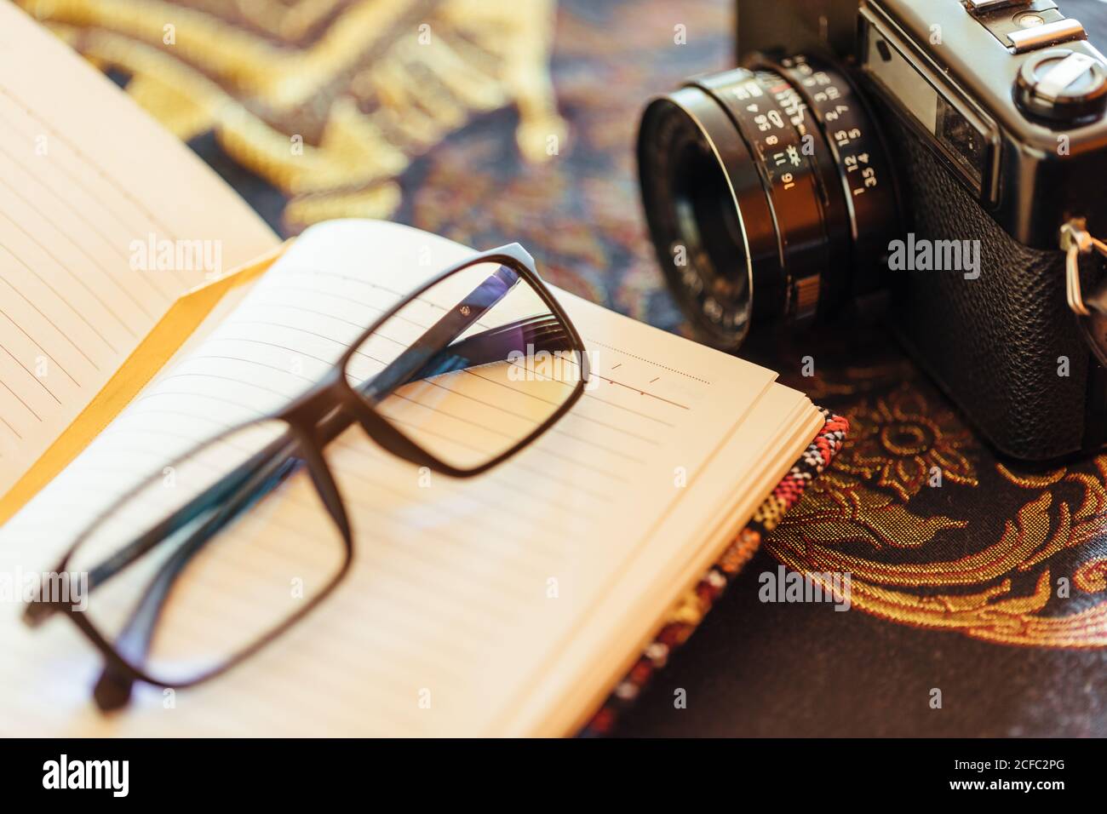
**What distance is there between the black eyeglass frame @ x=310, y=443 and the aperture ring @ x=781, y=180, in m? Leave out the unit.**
0.129

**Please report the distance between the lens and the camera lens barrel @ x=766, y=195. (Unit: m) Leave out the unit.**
0.402

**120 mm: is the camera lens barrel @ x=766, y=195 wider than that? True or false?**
false

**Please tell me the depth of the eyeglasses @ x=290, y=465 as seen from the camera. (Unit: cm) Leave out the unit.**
36.2

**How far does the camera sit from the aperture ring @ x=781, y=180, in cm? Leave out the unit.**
40.3

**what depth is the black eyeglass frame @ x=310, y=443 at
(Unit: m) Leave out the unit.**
0.350

